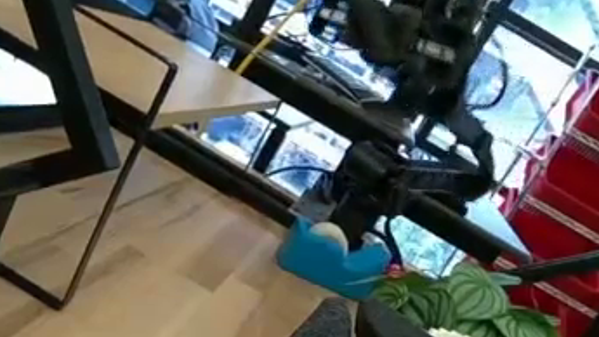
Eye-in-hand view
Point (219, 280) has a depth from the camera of 50 cm.
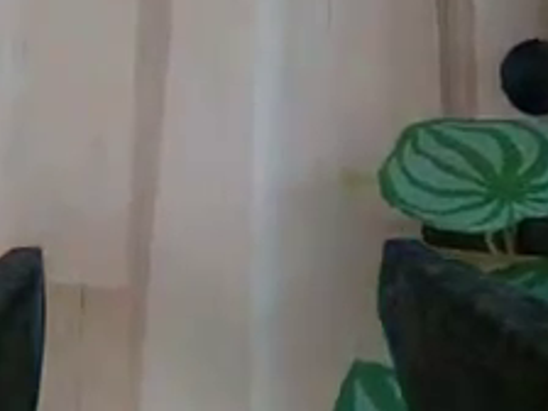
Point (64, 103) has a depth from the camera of 27 cm.
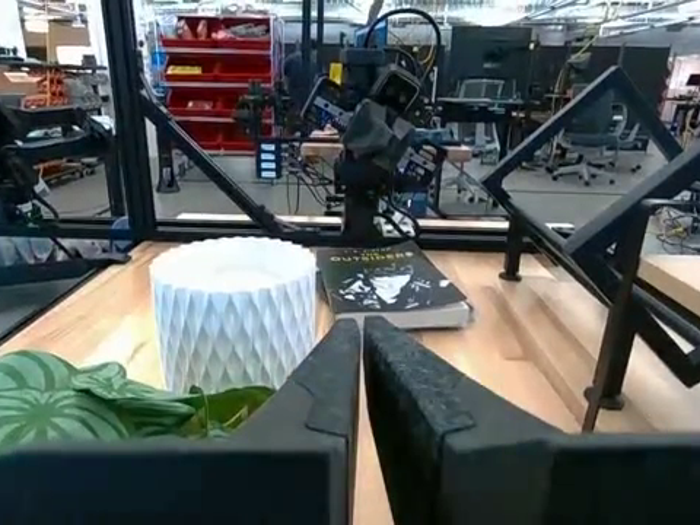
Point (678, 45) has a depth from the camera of 405 cm.
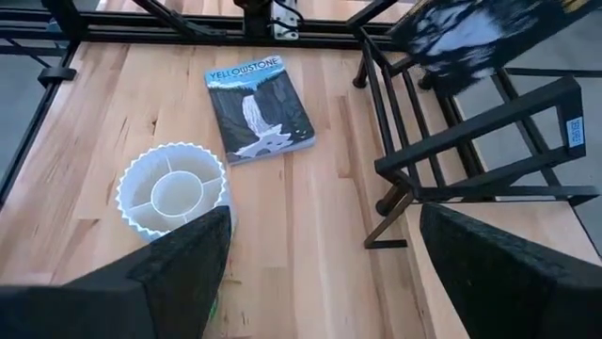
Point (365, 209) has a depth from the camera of 48 cm.
